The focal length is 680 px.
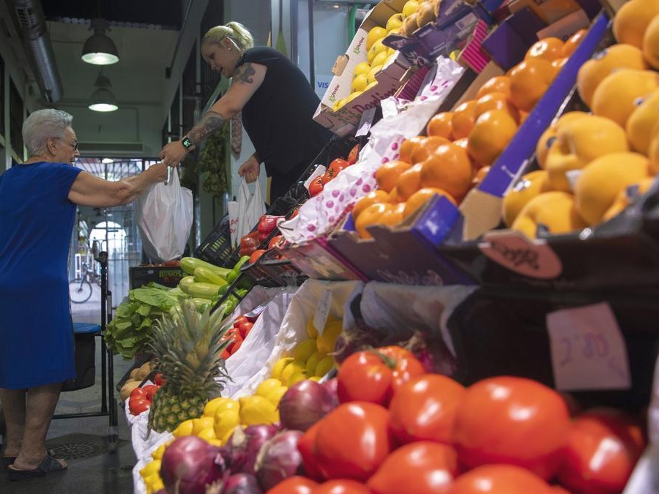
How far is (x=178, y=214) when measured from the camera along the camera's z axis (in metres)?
4.96

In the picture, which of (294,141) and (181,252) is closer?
(294,141)

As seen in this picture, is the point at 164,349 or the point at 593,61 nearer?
the point at 593,61

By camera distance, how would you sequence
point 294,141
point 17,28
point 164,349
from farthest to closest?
point 17,28 → point 294,141 → point 164,349

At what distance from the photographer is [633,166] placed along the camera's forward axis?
89 centimetres

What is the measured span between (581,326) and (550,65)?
2.35 ft

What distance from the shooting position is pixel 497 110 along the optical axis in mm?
1387

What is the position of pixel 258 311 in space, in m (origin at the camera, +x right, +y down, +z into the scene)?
(-0.31, 0.28, 2.98)

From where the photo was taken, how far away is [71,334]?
3.75m

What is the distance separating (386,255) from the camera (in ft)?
4.41

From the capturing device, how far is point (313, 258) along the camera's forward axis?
5.85ft

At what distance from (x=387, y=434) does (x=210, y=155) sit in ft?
30.0

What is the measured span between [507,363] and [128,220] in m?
24.7

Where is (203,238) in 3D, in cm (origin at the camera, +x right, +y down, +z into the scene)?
(-249, -17, 1332)

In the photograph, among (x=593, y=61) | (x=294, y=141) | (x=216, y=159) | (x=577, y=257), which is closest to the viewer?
(x=577, y=257)

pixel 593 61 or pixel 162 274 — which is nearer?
pixel 593 61

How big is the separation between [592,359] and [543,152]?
42cm

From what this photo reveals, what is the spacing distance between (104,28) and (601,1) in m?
10.9

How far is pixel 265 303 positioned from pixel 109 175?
23.0 metres

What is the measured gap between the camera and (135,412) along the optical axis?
295 cm

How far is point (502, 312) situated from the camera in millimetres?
1160

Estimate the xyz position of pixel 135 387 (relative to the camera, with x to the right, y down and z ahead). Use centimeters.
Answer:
(-101, 73, 352)

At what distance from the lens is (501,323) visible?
3.85 ft
